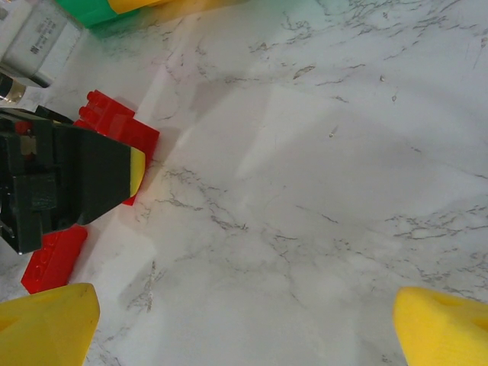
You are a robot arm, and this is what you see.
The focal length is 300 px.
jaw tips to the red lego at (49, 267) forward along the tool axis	5 inches
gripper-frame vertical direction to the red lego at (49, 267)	down
